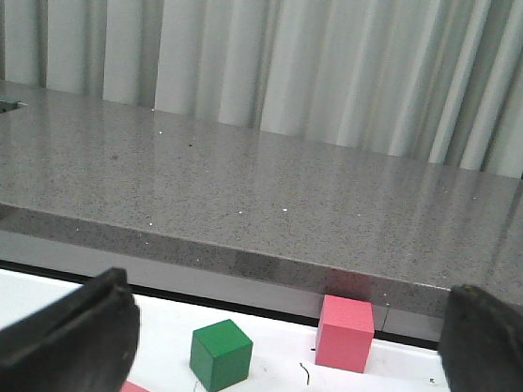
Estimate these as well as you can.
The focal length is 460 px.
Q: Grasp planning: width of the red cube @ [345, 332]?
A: It's about 6.2 cm across.
